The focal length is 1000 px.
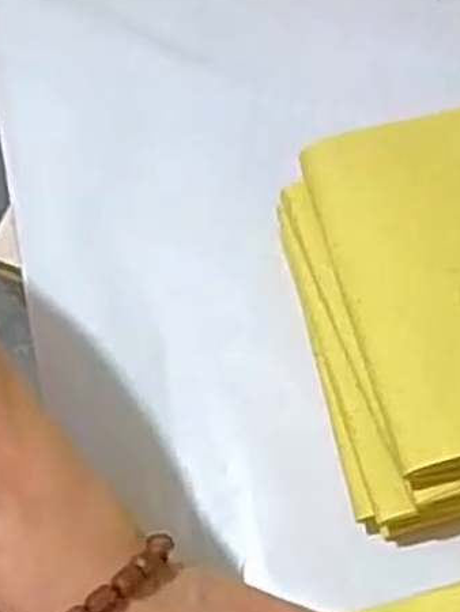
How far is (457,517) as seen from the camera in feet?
1.343

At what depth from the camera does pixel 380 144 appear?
440 millimetres

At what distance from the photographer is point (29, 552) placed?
0.274 meters

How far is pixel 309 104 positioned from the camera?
547mm

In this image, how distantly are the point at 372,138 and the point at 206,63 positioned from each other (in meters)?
0.146

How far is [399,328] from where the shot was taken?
0.404 metres

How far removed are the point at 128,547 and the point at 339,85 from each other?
333mm

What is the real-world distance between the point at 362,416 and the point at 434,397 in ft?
0.116

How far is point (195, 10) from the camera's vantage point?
564mm

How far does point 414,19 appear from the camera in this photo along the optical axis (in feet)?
1.806

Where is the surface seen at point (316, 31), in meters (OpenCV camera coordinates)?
(0.048, -0.146, 0.559)

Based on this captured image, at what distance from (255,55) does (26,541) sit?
1.155ft

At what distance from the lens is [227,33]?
56.1 cm

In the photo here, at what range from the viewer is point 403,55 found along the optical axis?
0.543m

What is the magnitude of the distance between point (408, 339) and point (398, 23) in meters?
0.222

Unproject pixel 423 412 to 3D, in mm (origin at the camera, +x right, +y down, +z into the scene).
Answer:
(75, 41, 380)

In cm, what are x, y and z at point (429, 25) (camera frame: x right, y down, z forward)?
(10.7, -14.8, 54.9)
